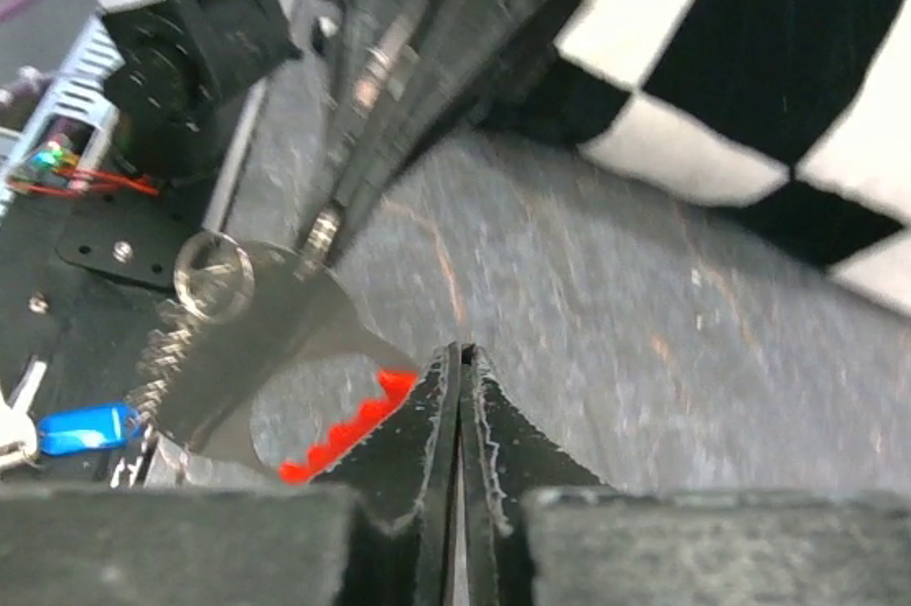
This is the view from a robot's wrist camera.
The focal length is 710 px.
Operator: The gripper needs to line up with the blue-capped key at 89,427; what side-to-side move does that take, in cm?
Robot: Around 18.8 cm to the left.
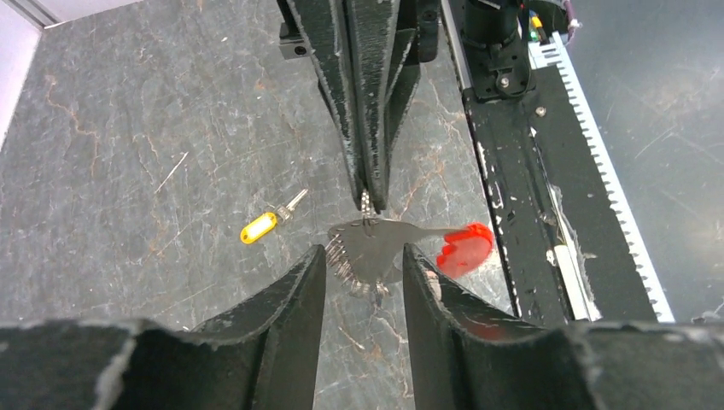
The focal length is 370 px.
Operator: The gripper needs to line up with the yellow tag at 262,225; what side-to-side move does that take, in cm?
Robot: Around 11.9 cm to the left.
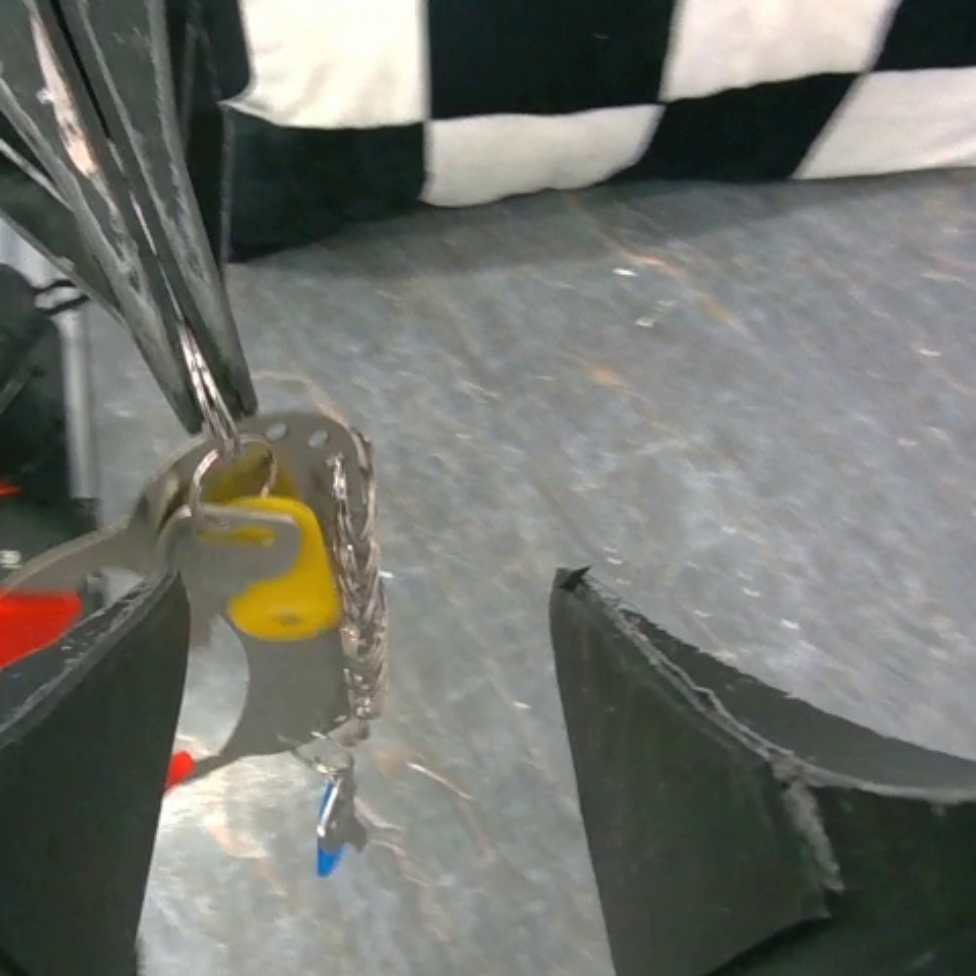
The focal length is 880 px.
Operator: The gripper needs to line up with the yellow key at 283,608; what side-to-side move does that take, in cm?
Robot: Around 1.6 cm to the left.
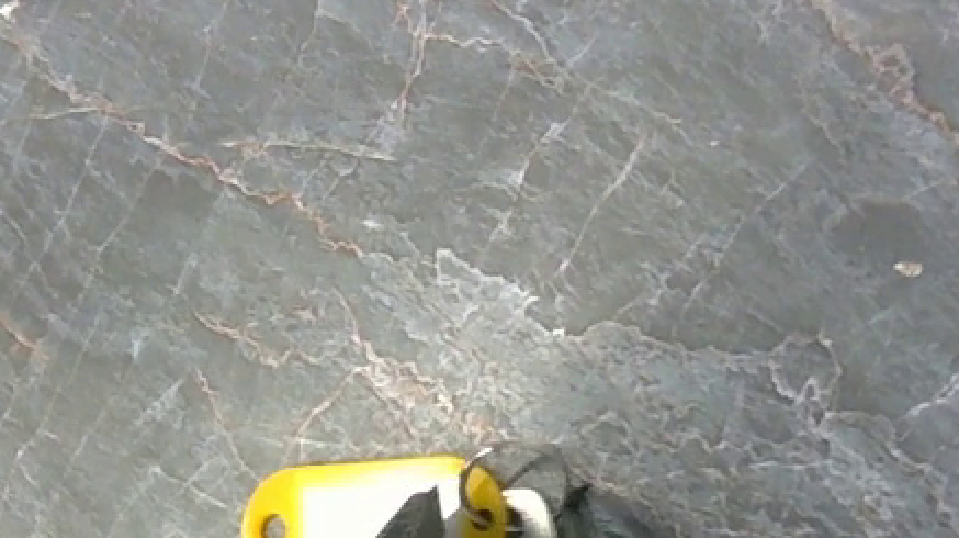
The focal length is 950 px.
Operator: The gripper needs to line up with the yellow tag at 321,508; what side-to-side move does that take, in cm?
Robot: Around 3.1 cm to the left.
